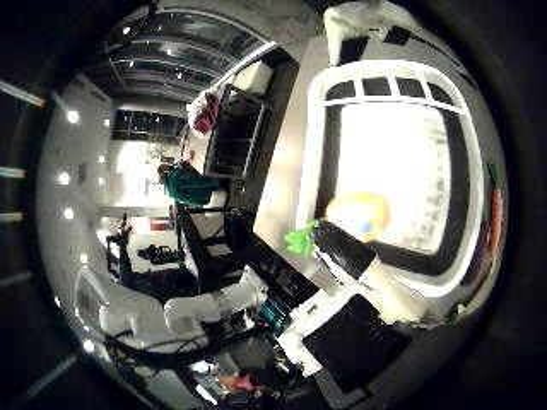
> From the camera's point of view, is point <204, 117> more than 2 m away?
no
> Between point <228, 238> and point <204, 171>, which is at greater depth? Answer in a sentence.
Point <228, 238> is further away.
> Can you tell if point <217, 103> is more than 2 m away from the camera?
no
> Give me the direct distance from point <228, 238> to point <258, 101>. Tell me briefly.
Around 1.551 m, point to point.
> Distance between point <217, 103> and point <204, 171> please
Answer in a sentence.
They're about 0.681 m apart.
